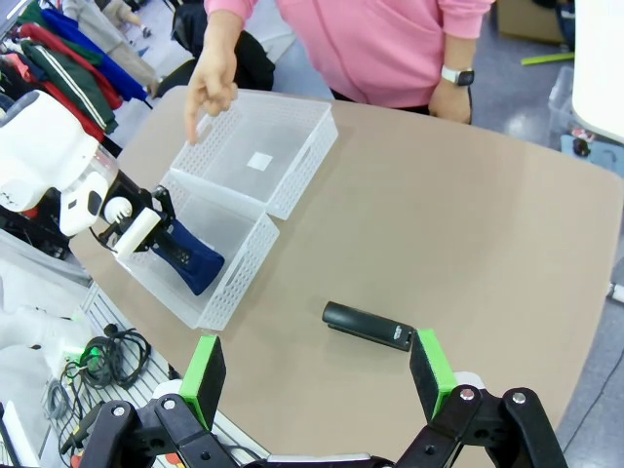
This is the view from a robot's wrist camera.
(1) Range to the spot at pixel column 418, row 122 (cm)?
Solution: It's 57.5 cm away.
(2) Find how much deeper the spot at pixel column 272, row 346 is than the spot at pixel column 43, row 153 in this image. (in cm)
Solution: About 18.6 cm further away.
(3) Checking: how far is the spot at pixel column 116, row 348 from my camera right now (cm)?
Solution: The depth is 80.7 cm.
(4) Roughly how much farther back than the spot at pixel column 488, row 325 is the spot at pixel column 163, row 166 (cm)?
Solution: By about 41.8 cm.
(5) How far is the spot at pixel column 388, row 339 from where the picture was taken (cm)?
Solution: Roughly 41.4 cm.
(6) What's the length of the vector from the spot at pixel column 116, row 348 to the spot at pixel column 43, row 153 (cm)?
Solution: Around 64.9 cm.
